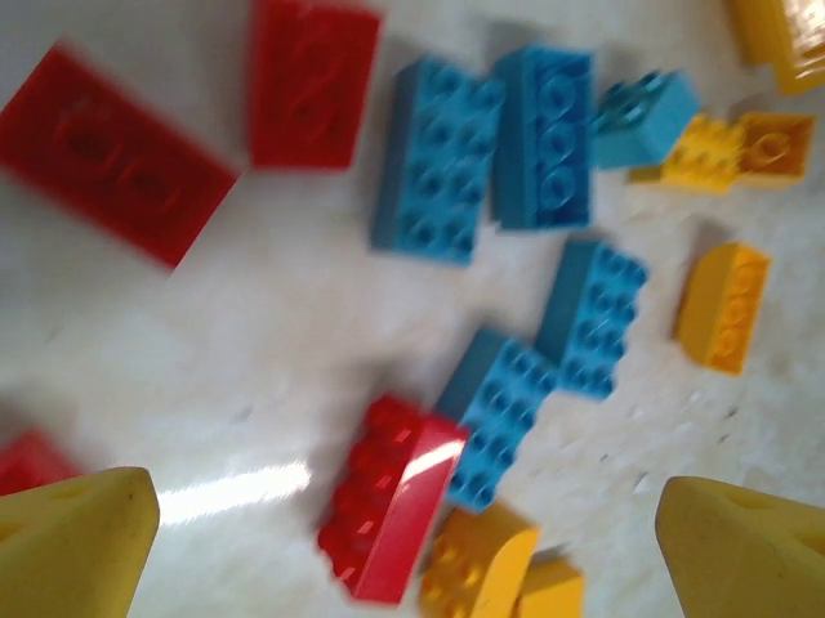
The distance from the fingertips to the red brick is 0.07m.
